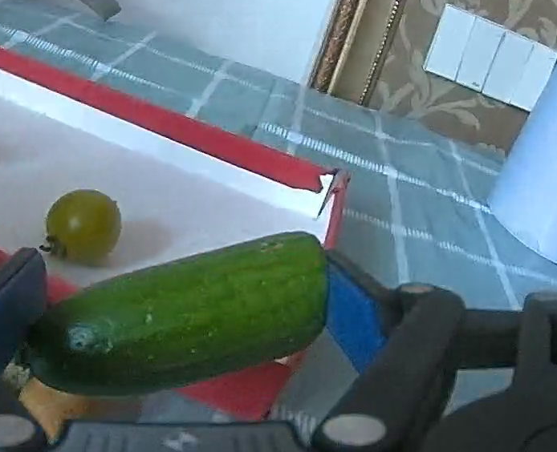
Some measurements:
Question: Can you tell how far pixel <299, 26> is from the camera (centimetres)?
Answer: 79.8 centimetres

Question: Which has more distance from the camera: pixel <170, 163> or pixel <184, 7>?
Answer: pixel <184, 7>

Question: Tell me the distance from the viewpoint to pixel <277, 172>. (in centimetres)
Answer: 38.3 centimetres

Question: Under 80 centimetres from the camera, pixel <486, 258>? Yes or no?
Answer: yes

Question: Pixel <486, 258> and pixel <170, 163>: distance (centimetres)?
Answer: 24.9 centimetres

